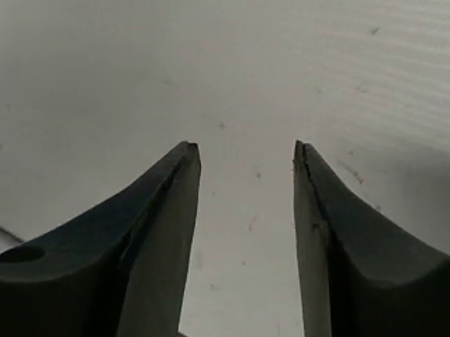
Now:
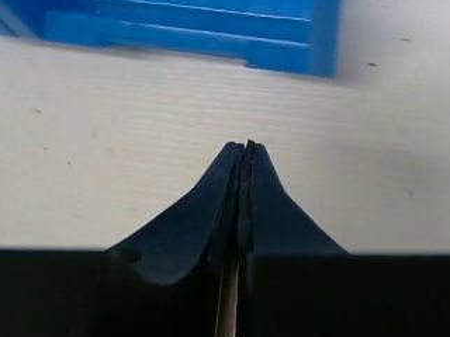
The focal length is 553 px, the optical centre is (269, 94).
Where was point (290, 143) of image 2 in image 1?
out of view
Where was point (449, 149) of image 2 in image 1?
out of view
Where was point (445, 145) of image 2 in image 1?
out of view
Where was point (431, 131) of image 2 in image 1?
out of view
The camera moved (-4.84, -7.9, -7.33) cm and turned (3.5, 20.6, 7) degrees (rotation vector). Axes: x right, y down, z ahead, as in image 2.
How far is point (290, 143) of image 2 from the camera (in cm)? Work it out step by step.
In image 1: out of view, so can't triangulate
Depth by eye ≈ 30.6 cm
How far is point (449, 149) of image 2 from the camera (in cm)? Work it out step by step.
In image 1: out of view, so can't triangulate
Depth by eye ≈ 29.3 cm
